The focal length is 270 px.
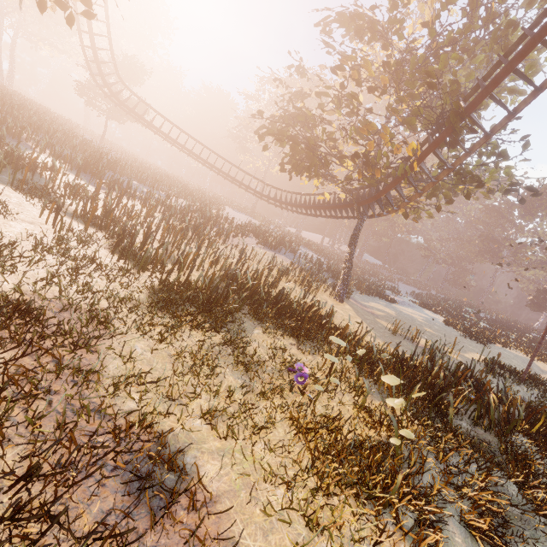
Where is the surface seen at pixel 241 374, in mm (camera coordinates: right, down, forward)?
(-827, 2612, 7055)

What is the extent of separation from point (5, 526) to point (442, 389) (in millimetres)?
11026

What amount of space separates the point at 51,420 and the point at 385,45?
1968cm

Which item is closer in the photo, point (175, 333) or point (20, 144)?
point (175, 333)

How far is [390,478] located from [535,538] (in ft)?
10.9

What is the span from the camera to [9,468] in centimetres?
296

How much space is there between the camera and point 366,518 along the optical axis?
4.20 meters

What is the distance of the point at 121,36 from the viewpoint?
50.9m

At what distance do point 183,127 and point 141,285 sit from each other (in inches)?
3266

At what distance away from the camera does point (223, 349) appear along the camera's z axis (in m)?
7.56

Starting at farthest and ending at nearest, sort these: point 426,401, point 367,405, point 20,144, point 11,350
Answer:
point 20,144 → point 426,401 → point 367,405 → point 11,350

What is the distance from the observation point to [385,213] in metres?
17.1

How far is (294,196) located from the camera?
6003 cm

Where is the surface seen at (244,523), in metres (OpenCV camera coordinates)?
(-0.38, 3.33, 3.65)

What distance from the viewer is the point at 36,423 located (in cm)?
340

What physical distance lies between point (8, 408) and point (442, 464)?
798 cm

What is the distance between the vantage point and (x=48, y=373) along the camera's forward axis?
4250 mm

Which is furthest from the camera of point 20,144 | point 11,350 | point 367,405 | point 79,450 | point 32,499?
point 20,144

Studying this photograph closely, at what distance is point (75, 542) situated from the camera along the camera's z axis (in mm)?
2656

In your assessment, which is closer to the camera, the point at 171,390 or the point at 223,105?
the point at 171,390

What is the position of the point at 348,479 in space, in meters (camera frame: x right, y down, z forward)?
(1.37, 3.77, 4.99)

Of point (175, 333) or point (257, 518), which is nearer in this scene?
point (257, 518)

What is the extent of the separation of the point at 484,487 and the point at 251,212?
44764mm
